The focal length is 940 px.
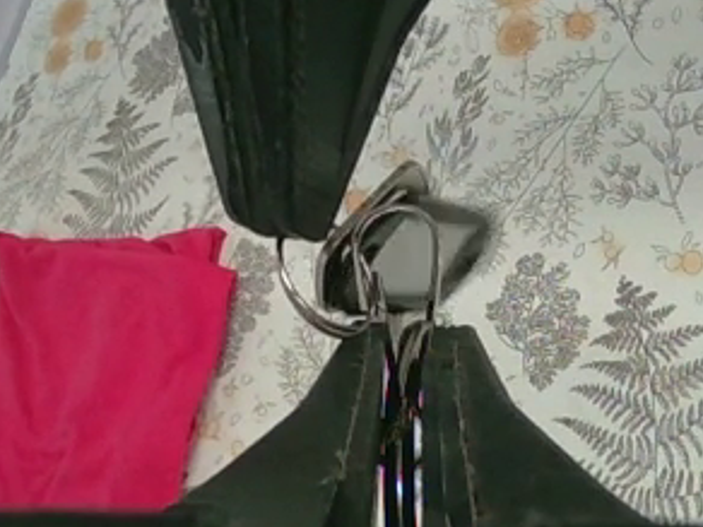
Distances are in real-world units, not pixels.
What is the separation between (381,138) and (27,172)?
31.5 cm

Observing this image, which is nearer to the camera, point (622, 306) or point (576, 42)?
point (622, 306)

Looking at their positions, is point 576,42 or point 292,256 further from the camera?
point 292,256

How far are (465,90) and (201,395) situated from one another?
0.813ft

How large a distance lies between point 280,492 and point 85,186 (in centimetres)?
66.5

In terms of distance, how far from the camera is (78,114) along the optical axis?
0.747 meters

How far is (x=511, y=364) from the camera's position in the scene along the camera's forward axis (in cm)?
50.3

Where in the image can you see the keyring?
(352, 282)

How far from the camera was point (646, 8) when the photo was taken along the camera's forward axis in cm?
53.1

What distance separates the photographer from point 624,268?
48.9 cm

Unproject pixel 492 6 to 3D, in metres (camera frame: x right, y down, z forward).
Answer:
(0.090, -0.164, 0.586)

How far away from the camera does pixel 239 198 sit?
4.73 inches

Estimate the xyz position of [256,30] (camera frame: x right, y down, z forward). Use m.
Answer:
(-0.010, -0.026, 0.104)

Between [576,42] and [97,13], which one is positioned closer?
[576,42]

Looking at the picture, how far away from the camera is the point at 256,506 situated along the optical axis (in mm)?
78

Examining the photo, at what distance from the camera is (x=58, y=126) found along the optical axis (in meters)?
0.752

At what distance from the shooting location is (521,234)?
1.721ft

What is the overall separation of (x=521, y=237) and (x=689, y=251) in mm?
94
